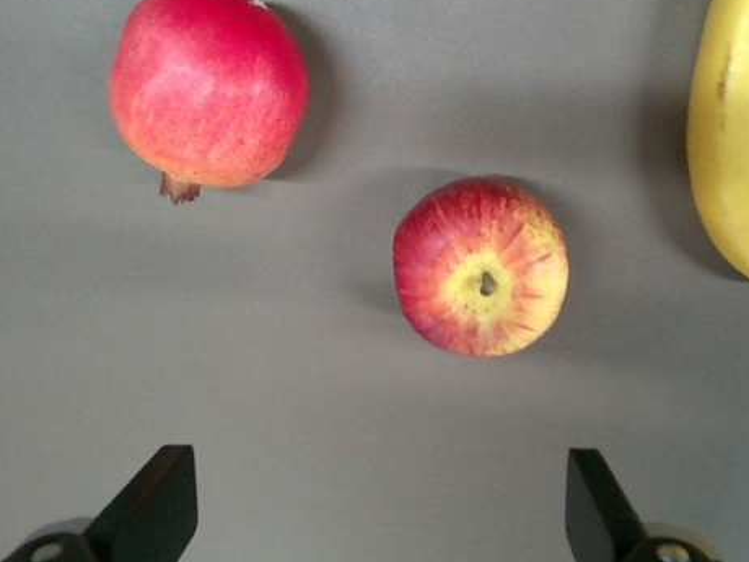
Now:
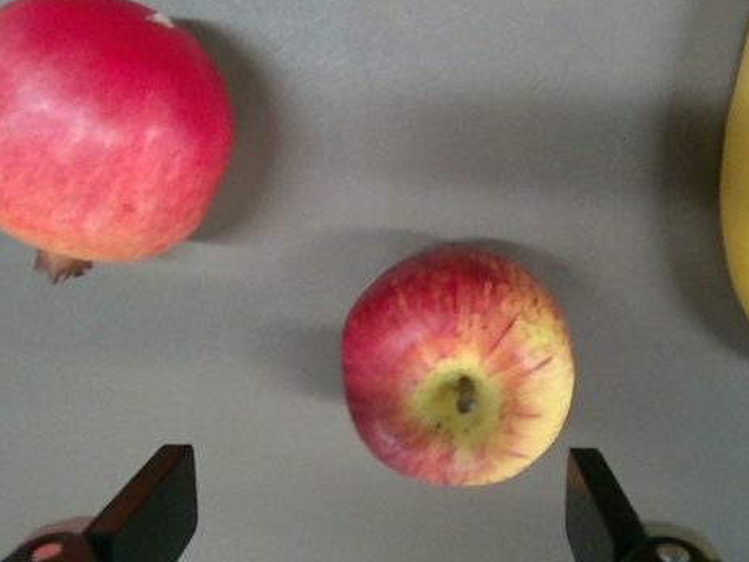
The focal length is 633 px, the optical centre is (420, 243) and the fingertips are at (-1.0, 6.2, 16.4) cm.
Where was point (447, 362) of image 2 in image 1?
[473, 256]
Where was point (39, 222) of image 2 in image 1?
[177, 152]
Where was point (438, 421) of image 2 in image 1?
[466, 302]
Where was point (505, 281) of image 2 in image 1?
[516, 197]
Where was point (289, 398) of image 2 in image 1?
[346, 304]
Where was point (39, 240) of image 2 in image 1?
[175, 167]
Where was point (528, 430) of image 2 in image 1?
[533, 307]
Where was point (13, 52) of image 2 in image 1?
[164, 28]
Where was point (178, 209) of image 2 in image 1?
[274, 144]
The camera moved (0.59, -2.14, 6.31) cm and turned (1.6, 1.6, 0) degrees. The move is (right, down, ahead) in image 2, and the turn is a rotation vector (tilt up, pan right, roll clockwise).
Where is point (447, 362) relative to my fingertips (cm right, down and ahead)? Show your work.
Match in image 1: (473, 256)
Lens distortion: small
Without the rotation = (473, 256) rotated by (-1.6, -1.6, 0) degrees = (455, 274)
Shift in y = 274 - 362 = -88 px
Pixels from centre = 274 - 243 = 31 px
Depth = (focal length * move down - pixels from centre * move ahead) / shift = (633 * (-2.14) - 31 * 6.31) / (-88) = (-1354.62 - 195.61) / (-88) = -1550.23 / (-88) = 17.6 cm
Right of the camera = (x - centre x) * depth / focal length = (447 - 420) * 17.6 / 633 = 0.8 cm
Down from the camera = (y - centre y) * depth / focal length = (362 - 243) * 17.6 / 633 = 3.3 cm
Offset = (right, down, depth) - fingertips = (0.8, 3.3, 17.6) - (-1.0, 6.2, 16.4) = (1.8, -2.9, 1.2) cm
Between the fingers? no
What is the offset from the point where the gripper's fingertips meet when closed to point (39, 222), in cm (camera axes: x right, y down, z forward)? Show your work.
Match in image 1: (177, 152)
Lens distortion: small
Without the rotation = (177, 152) rotated by (-1.6, -1.6, 0) degrees = (157, 169)
Shift in x = 157 - 39 = 118 px
Pixels from centre = 157 - 420 = -263 px
Depth = (focal length * move right - pixels from centre * move ahead) / shift = (633 * 0.59 - (-263) * 6.31) / 118 = (373.47 - (-1659.53)) / 118 = 2033 / 118 = 17.2 cm
Right of the camera ~ -10.5 cm
Down from the camera ~ -0.6 cm
Offset = (right, down, depth) - fingertips = (-10.5, -0.6, 17.2) - (-1.0, 6.2, 16.4) = (-9.5, -6.8, 0.8) cm
Between the fingers? no
